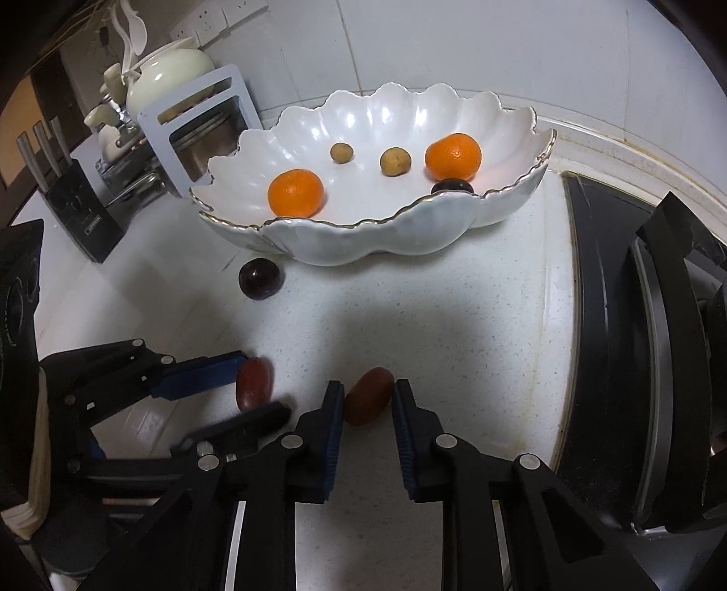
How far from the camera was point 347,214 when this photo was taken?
0.681ft

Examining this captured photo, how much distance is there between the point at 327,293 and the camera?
0.175m

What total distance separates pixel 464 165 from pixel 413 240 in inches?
4.20

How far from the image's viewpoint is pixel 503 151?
192 mm

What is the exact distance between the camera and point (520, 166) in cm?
16.0

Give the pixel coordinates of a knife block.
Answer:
(82, 214)

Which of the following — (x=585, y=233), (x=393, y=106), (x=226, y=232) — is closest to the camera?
(x=226, y=232)

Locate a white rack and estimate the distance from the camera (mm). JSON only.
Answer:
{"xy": [200, 127], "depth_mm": 284}

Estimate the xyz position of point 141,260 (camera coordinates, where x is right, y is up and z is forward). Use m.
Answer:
(-0.304, 0.070, 0.281)

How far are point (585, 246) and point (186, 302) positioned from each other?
31.7cm

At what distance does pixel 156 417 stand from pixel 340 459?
13.9cm

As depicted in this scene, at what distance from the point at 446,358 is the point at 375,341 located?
39 mm

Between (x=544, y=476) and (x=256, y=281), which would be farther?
(x=256, y=281)

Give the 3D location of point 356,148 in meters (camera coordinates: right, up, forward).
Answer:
(-0.011, 0.178, 0.269)

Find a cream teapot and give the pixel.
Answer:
(168, 77)

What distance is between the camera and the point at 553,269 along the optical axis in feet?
0.498

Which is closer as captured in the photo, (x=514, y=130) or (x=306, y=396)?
(x=306, y=396)

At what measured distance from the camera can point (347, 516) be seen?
0.100 m

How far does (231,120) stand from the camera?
13.00 inches

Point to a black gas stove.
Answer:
(636,364)

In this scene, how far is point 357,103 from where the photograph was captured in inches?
10.31
